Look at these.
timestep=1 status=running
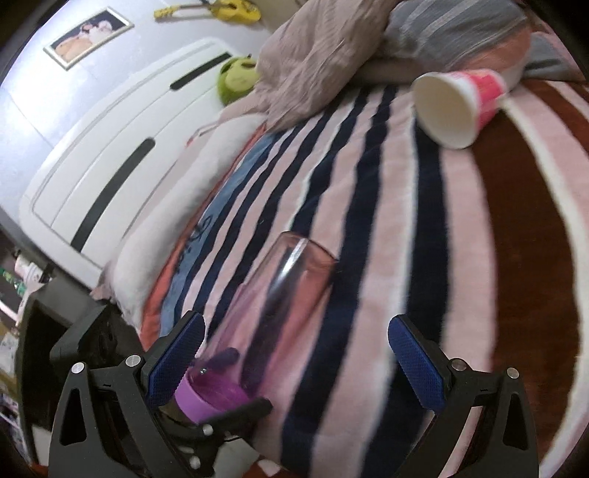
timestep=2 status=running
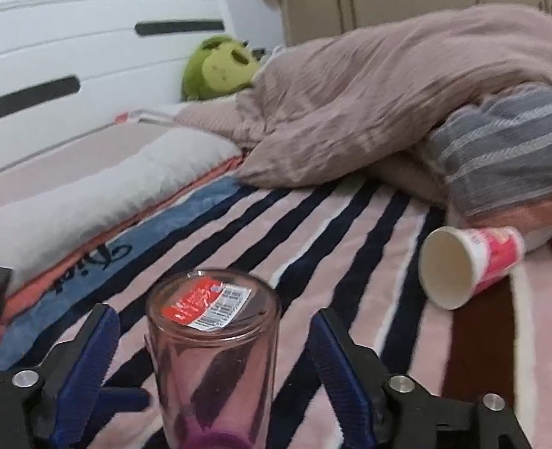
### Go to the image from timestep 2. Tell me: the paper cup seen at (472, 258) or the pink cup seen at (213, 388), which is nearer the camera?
pink cup

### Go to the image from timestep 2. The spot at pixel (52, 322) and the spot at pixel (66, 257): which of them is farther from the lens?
spot at pixel (66, 257)

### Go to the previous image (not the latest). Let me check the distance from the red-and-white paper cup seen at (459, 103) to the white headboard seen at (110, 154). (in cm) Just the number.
97.1

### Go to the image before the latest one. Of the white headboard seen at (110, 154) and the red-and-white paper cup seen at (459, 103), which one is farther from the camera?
white headboard

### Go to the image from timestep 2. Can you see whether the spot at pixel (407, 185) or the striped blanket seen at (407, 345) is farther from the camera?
spot at pixel (407, 185)

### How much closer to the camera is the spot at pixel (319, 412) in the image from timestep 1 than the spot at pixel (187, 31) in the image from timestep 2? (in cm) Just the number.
100.4

